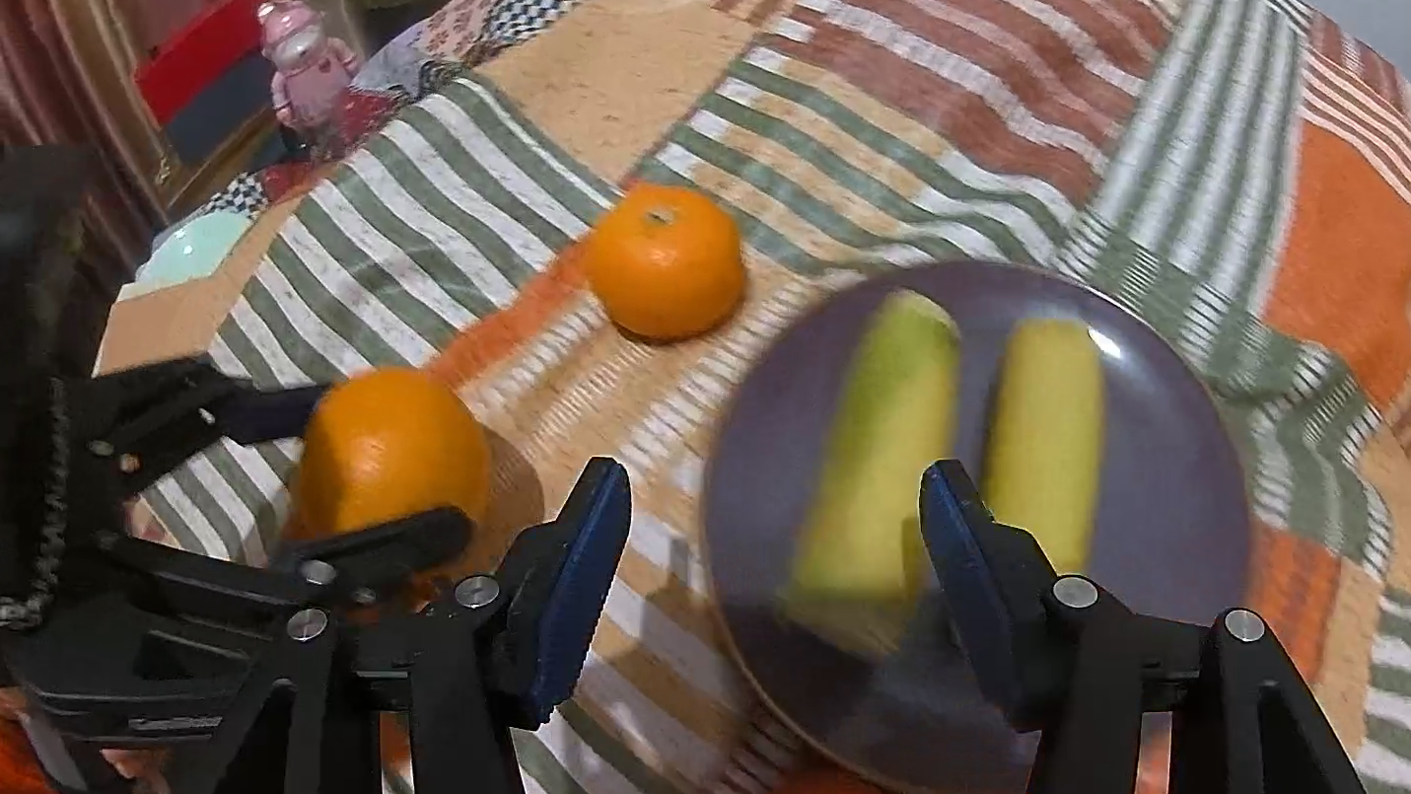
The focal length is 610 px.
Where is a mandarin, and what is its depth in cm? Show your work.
Location: (665, 258)
Edge pixels: (610, 210), (725, 325)
Size in the image = √((725 - 610)² + (325 - 210)²) = 163 px
True size ≈ 6.5 cm
Distance from the camera = focal length × true size / size in the image = 610 × 6.5 / 163 = 24.3 cm
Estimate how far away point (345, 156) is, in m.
0.246
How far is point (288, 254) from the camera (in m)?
0.223
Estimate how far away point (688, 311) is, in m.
0.235
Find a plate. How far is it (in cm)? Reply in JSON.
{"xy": [1172, 461], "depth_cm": 18.0}
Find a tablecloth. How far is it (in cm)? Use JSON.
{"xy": [988, 66], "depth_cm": 28.5}
